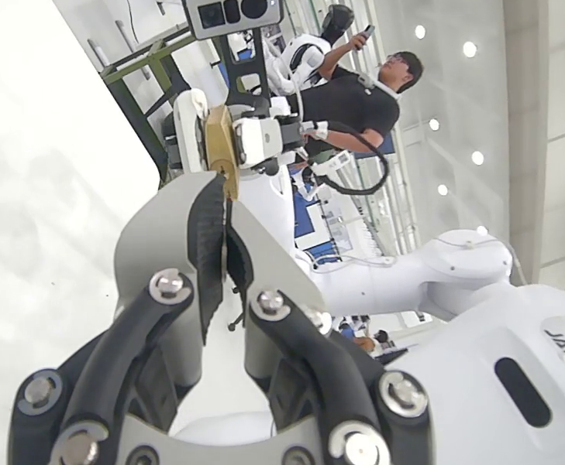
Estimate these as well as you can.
1. Depth of the surface at (x=380, y=394) from the viewer? In cm, please.
7.7 centimeters
2. Could you tell me how far apart the surface at (x=253, y=42) and the surface at (x=145, y=350) really are? In cm, please.
26.5 centimeters
3. Compare the depth of the surface at (x=479, y=195) and the surface at (x=145, y=350); which is closer to the camera?
the surface at (x=145, y=350)
4. distance from the surface at (x=479, y=195) to the surface at (x=380, y=394)? In cm, please.
652.7 centimeters
5. Please report the distance between the lens and the surface at (x=563, y=260). In cm, please.
535.8 centimeters
6. Distance between the surface at (x=37, y=15) and the surface at (x=133, y=442) please
In cm, please.
64.4 centimeters
